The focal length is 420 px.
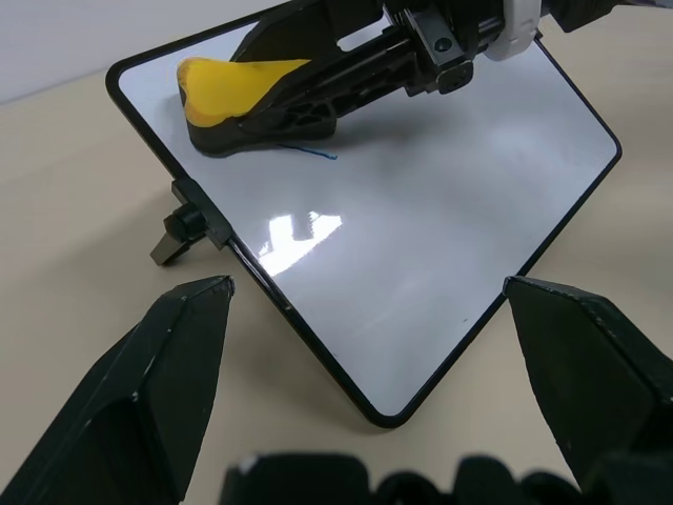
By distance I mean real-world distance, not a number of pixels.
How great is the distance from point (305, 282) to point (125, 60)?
127 mm

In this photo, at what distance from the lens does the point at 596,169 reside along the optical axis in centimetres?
27.1

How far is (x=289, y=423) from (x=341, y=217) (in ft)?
0.303

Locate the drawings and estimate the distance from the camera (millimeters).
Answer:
(313, 152), 195 millimeters

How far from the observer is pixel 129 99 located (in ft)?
0.574

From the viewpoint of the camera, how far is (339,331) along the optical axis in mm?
173

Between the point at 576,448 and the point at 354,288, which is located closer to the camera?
the point at 576,448

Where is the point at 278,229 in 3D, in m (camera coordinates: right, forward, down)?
(-0.025, 0.176, -0.011)

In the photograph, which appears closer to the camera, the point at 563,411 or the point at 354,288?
the point at 563,411

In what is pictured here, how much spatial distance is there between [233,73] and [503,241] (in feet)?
0.511

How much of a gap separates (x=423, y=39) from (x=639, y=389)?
0.136 meters

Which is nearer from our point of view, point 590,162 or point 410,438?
point 410,438

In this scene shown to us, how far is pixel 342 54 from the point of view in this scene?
155 millimetres

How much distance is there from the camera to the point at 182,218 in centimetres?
15.8

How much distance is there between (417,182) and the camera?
0.211 metres

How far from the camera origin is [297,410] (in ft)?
0.590

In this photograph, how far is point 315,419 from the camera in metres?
0.177

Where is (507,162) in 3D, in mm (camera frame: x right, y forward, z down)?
(99, 240, -54)
